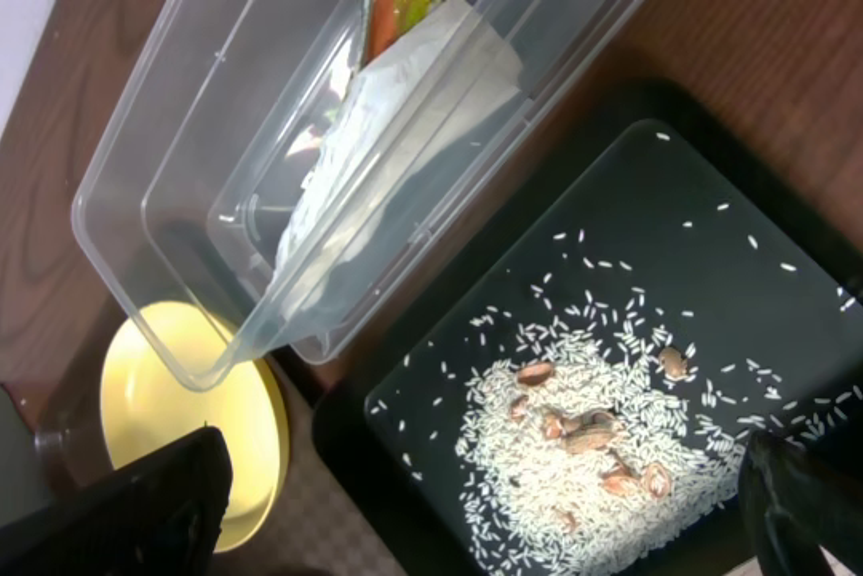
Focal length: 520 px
<question>What lateral offset separates the yellow plate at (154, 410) from the gripper's fingertips, in centimetres? Use signs: + is right.</question>
<answer>-26.0</answer>
<question>How far in front of the tool tip does the yellow plate sit along the gripper's pointing direction, ignoring sideways offset, in centimetres?</question>
<answer>25.8</answer>
